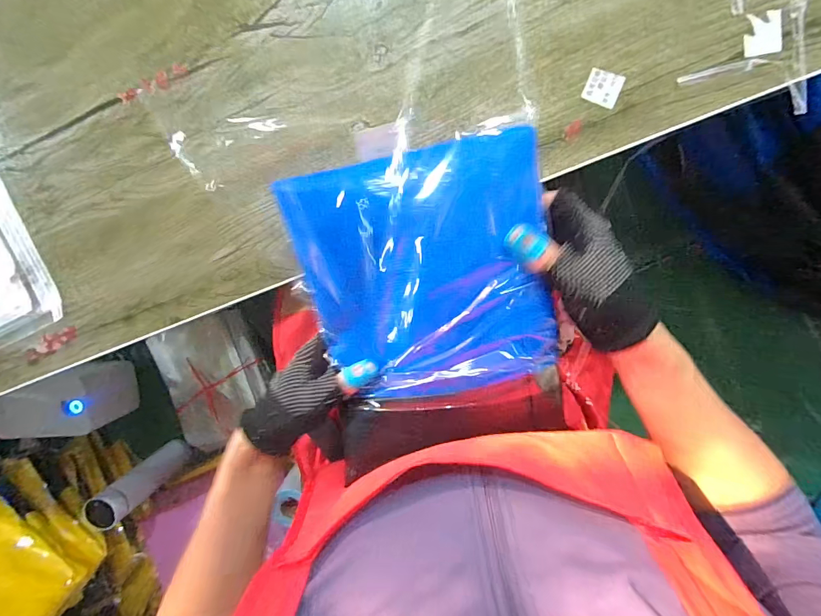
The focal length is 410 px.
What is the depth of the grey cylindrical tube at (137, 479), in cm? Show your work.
Endpoints: (89, 522), (191, 447)
Actual span: about 25.1 cm
Span in the image = sqrt((191 - 89)^2 + (522 - 447)^2) = 127 px
Distance from the camera = focal length * actual span / span in the image = 410 * 25.1 / 127 = 81.0 cm
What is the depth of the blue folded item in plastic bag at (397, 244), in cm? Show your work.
Endpoints: (303, 280), (545, 224)
Actual span: about 18.8 cm
Span in the image = sqrt((545 - 303)^2 + (280 - 224)^2) = 248 px
Distance from the camera = focal length * actual span / span in the image = 410 * 18.8 / 248 = 31.1 cm
